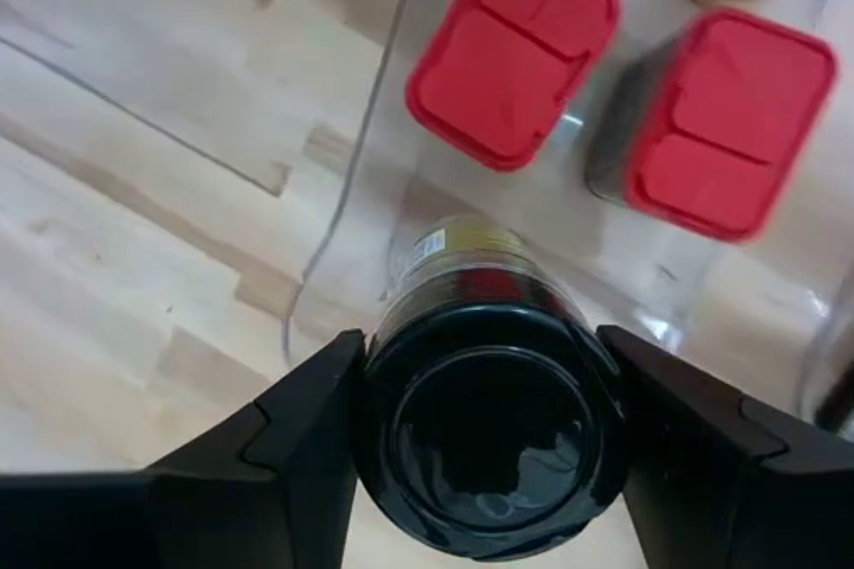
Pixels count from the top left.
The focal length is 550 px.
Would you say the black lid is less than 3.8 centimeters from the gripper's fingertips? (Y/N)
Y
